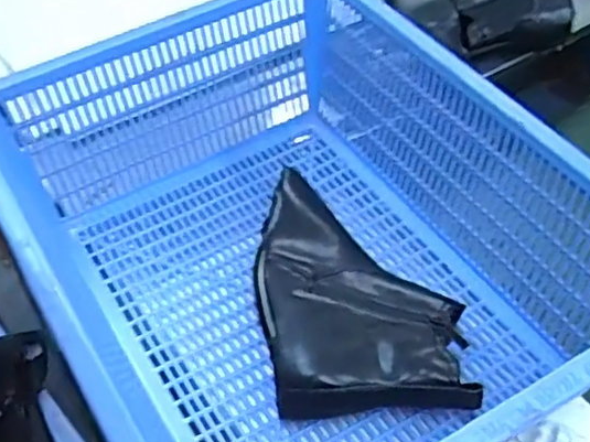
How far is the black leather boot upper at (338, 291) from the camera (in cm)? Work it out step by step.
Endpoints: (291, 166), (291, 420)
Physical size ≈ 21.0 cm
Size in pixels = 420 - 166 = 254 px
Focal length ≈ 700 px
Depth = focal length * physical size / size in pixels = 700 * 21.0 / 254 = 57.9 cm
